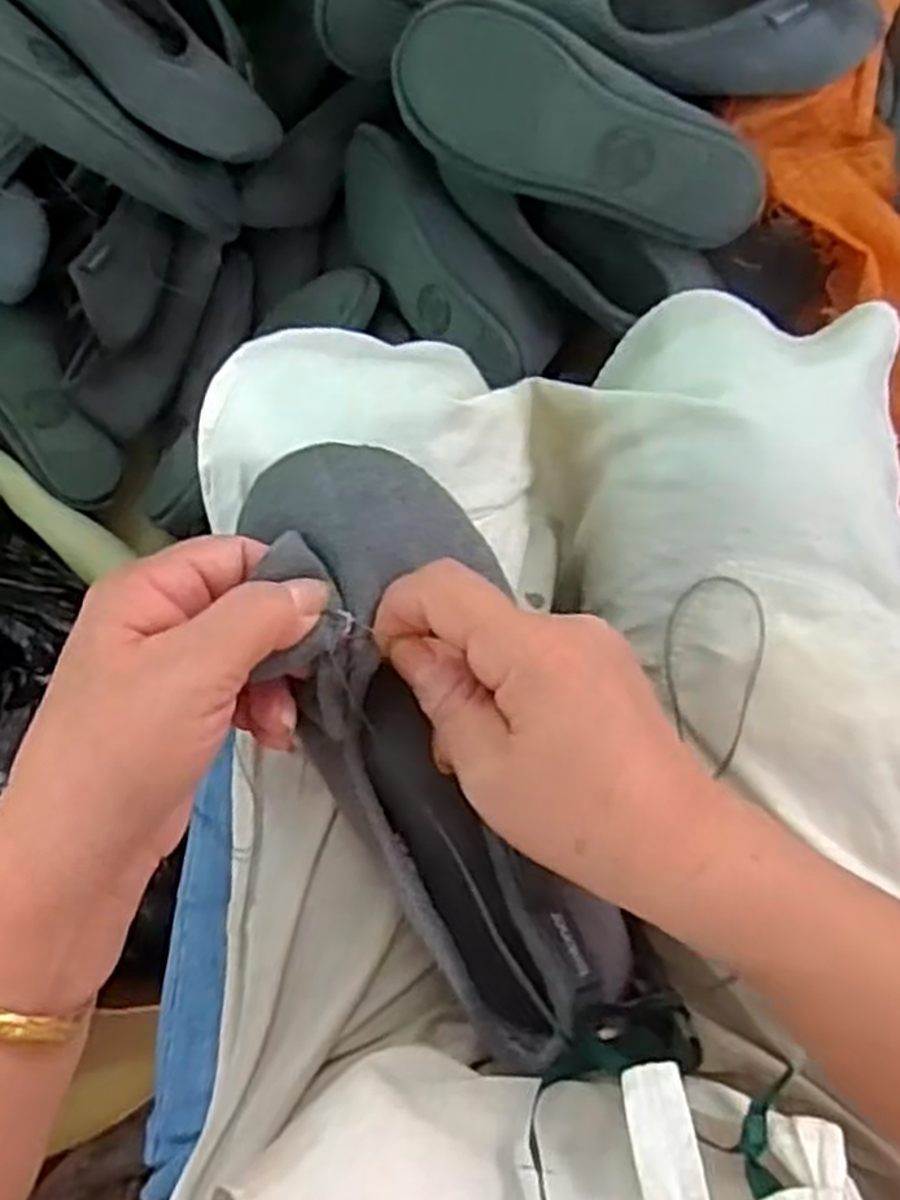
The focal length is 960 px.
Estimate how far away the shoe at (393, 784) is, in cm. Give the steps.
Opposite edges: (286, 456), (615, 1002)
Actual span parallel to the image plane ≈ 22.5 cm
Span in the image = sqrt((615 - 286)^2 + (1002 - 456)^2) = 637 px
Depth = focal length * actual span / span in the image = 960 * 22.5 / 637 = 33.9 cm
